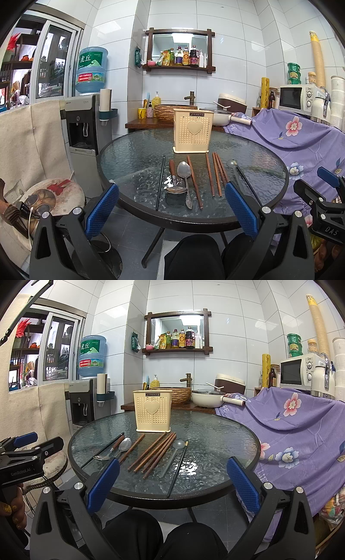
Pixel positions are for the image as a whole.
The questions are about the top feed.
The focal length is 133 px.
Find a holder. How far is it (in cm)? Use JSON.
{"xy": [193, 130], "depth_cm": 46.0}
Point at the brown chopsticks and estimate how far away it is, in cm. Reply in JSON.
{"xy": [216, 174], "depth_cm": 33.6}
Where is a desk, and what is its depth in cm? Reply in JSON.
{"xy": [133, 155], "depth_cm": 45.7}
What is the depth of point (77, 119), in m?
0.811
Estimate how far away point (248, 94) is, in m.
1.279
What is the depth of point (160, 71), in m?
1.289
